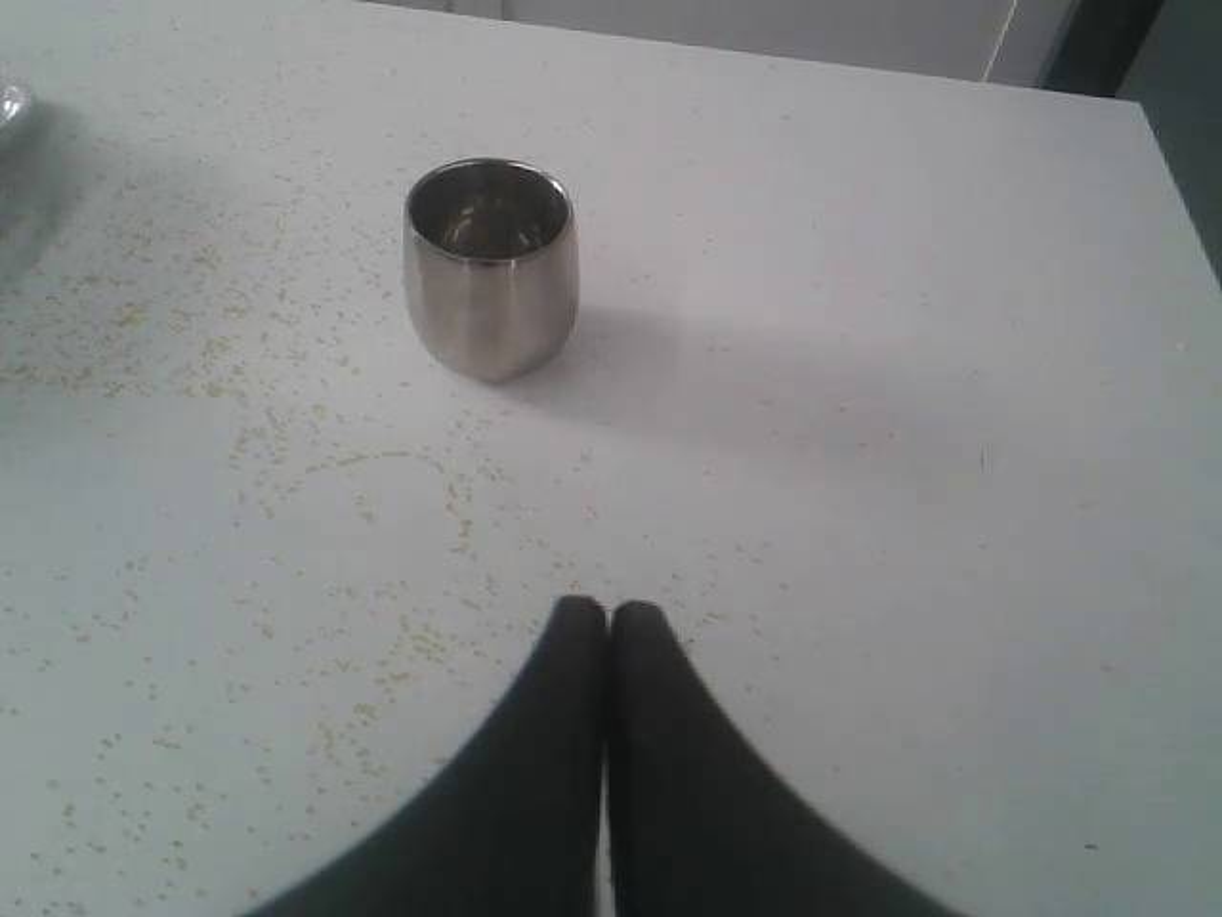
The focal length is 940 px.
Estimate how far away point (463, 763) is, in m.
0.079
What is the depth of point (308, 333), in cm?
43.5
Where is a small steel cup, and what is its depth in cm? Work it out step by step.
Position in the image: (489, 234)
Endpoints: (491, 159), (491, 381)
Size in the image = 381 − 159 = 222 px
Actual size ≈ 9.4 cm
Distance = focal length × actual size / size in the image = 940 × 9.4 / 222 = 39.8 cm
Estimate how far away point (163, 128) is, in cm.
53.0
